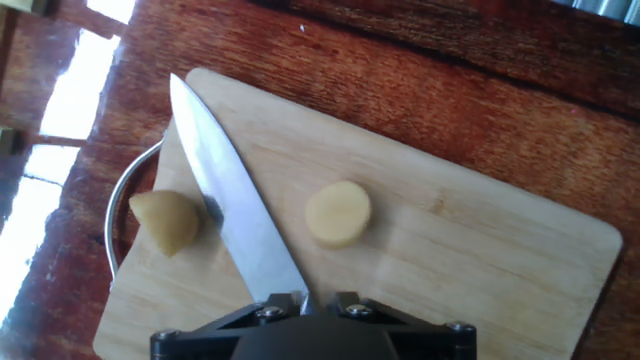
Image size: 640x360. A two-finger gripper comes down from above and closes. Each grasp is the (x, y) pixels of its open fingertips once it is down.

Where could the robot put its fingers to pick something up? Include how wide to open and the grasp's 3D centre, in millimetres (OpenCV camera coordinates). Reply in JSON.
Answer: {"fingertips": [[156, 164], [194, 270]], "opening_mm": 81, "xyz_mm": [-106, 30, 325]}

